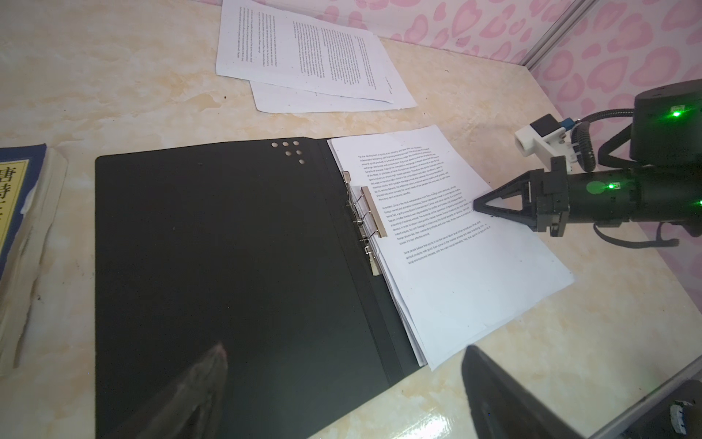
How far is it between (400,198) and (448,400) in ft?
0.76

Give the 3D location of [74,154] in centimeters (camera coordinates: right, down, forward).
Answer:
(-28.3, -6.3, 25.9)

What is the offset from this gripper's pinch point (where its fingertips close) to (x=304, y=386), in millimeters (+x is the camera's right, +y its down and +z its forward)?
(-34, 94, 134)

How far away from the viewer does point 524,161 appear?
1.662 feet

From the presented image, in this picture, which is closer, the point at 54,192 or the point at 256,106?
the point at 54,192

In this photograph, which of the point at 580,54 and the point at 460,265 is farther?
the point at 580,54

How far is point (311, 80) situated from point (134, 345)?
40.0 centimetres

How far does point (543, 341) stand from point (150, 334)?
459 millimetres

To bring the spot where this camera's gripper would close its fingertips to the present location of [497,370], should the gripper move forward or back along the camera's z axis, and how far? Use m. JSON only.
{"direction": "back", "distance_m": 0.017}

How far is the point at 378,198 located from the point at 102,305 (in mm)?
305

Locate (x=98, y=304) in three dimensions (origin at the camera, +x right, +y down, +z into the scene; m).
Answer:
(-0.211, 0.069, 0.212)

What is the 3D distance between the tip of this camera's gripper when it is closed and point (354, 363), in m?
0.18

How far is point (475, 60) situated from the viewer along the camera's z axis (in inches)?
25.09

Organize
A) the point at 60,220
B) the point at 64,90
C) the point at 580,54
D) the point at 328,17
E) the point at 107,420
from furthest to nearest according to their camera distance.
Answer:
the point at 580,54 → the point at 328,17 → the point at 64,90 → the point at 60,220 → the point at 107,420

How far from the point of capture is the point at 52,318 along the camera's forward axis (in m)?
0.20

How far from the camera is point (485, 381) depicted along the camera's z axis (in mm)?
79

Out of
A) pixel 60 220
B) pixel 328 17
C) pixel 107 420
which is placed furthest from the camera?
pixel 328 17

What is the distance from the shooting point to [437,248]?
0.34 m

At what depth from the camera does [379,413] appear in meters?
0.24

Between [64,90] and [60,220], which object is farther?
[64,90]

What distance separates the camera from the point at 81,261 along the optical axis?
223mm

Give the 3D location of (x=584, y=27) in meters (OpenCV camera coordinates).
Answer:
(0.628, -0.464, 0.640)

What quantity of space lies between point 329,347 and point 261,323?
72mm

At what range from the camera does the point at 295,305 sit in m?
0.26

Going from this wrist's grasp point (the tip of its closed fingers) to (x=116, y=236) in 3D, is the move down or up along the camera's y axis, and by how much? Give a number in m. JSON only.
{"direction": "up", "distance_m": 0.035}

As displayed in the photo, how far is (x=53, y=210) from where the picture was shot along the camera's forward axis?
9.09 inches

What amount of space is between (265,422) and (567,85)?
97.6cm
